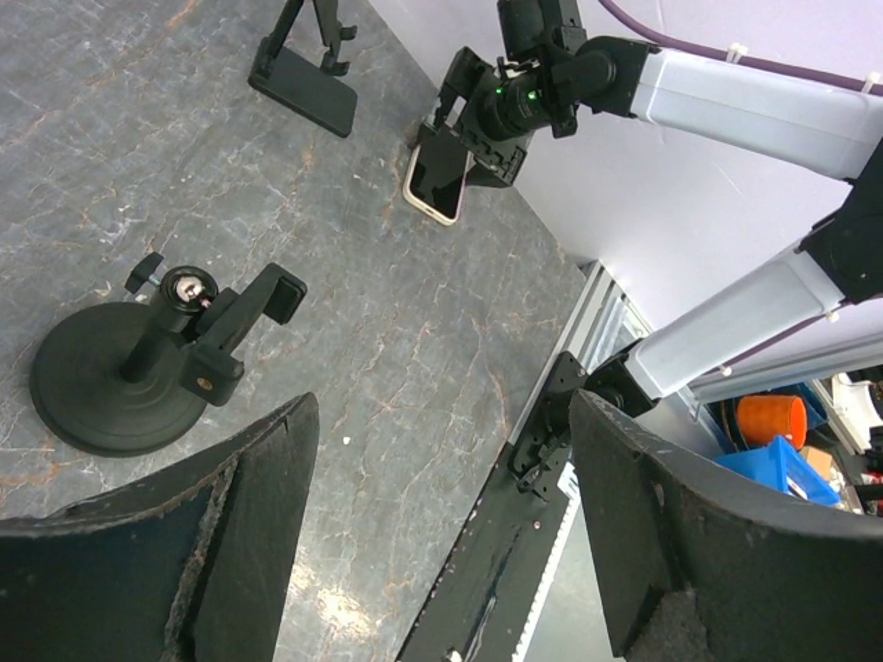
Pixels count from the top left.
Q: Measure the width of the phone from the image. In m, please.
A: ~0.070 metres
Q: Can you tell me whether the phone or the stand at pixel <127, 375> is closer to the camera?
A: the stand
